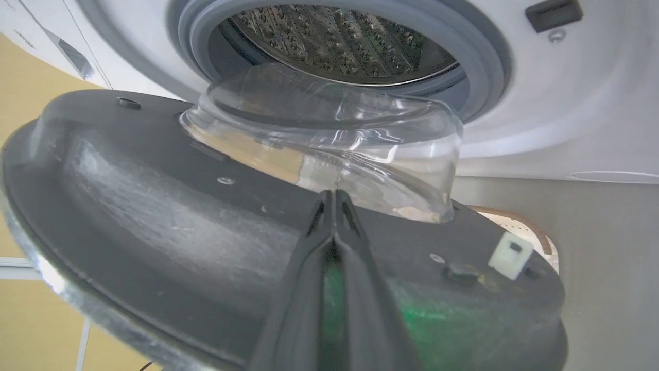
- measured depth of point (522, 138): 292 mm
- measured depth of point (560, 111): 221 mm
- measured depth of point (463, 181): 594 mm
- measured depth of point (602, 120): 197 mm
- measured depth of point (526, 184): 524 mm
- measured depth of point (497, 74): 195 mm
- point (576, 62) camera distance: 157 mm
